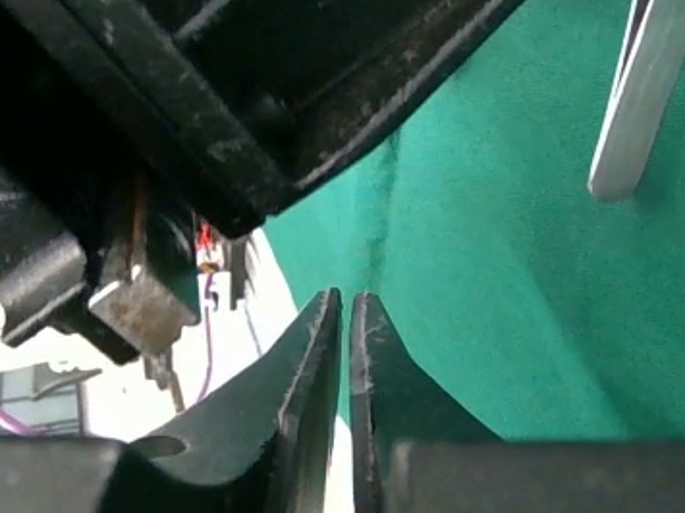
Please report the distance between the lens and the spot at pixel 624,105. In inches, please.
Approximately 4.8 inches.

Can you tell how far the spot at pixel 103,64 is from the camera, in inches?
About 2.9 inches from the camera.

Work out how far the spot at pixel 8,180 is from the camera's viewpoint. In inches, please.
Somewhere near 2.7 inches.

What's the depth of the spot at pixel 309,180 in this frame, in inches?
3.5 inches or so.

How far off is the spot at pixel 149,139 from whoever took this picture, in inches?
About 3.1 inches from the camera.

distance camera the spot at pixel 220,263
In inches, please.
It's roughly 20.3 inches from the lens.

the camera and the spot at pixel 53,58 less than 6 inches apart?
Yep.

